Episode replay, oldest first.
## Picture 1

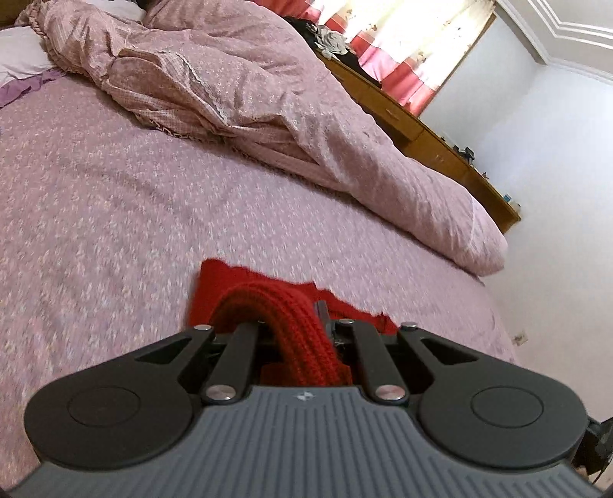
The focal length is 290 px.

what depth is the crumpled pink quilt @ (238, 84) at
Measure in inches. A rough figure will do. 22 inches
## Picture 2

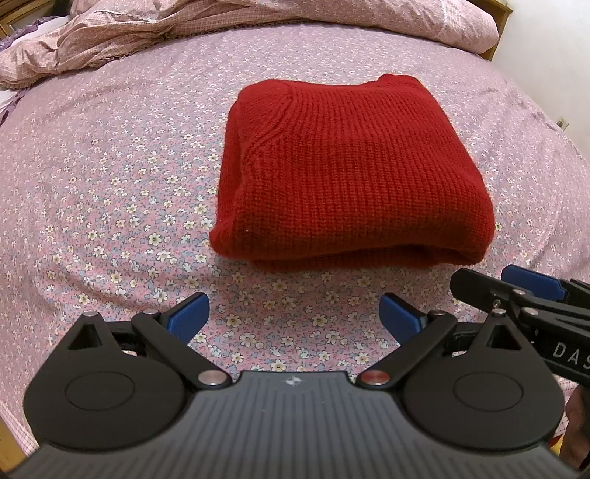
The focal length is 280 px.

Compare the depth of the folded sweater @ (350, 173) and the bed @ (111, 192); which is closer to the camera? The folded sweater
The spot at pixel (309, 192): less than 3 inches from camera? No
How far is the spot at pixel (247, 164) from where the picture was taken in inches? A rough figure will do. 6 inches
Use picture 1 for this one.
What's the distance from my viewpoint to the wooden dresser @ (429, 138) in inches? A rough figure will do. 87 inches
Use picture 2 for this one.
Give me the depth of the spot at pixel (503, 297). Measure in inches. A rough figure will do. 4 inches
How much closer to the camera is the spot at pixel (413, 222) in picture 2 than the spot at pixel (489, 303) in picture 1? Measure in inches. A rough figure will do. 27 inches
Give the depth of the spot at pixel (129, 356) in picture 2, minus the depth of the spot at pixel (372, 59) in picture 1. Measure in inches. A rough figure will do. -83 inches
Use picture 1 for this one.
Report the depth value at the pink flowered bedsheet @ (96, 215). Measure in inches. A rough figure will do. 11 inches
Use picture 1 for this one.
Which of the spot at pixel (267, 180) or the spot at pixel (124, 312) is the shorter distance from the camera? The spot at pixel (124, 312)
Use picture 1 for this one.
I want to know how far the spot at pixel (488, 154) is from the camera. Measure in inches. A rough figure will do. 92 inches
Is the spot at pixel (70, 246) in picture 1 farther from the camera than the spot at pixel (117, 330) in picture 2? Yes
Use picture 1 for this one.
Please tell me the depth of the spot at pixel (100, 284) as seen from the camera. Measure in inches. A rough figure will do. 9 inches
